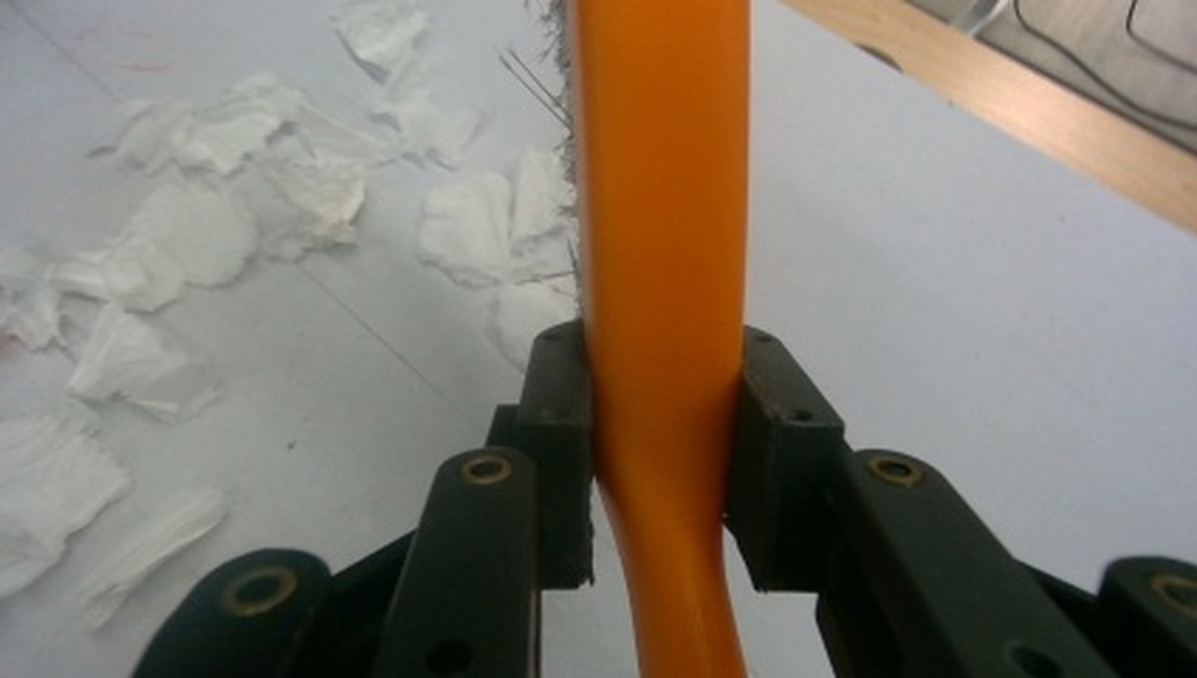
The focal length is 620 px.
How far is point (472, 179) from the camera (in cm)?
26.3
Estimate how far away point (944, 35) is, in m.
0.37
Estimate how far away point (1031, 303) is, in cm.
27.0
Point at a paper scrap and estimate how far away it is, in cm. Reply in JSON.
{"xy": [187, 515], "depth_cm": 19.2}
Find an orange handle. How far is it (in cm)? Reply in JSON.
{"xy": [659, 49], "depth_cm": 7.6}
